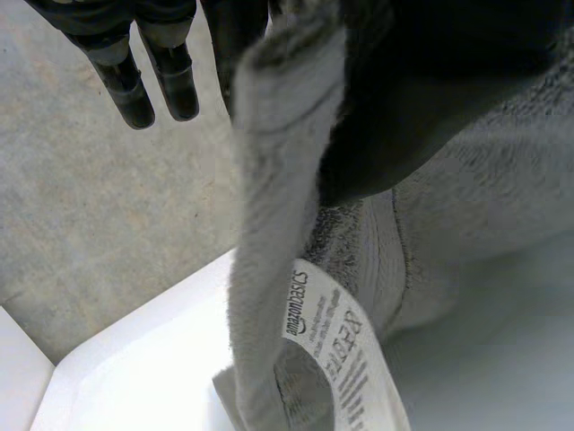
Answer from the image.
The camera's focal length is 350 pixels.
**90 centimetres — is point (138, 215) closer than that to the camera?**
yep

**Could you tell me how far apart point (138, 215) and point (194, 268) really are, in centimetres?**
I'd say 15 centimetres.

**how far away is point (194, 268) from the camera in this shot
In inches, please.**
Roughly 29 inches.

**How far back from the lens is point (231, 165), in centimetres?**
The camera is 73 centimetres from point (231, 165).

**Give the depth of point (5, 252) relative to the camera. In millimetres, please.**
Around 597 millimetres.

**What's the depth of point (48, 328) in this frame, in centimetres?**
Roughly 64 centimetres.

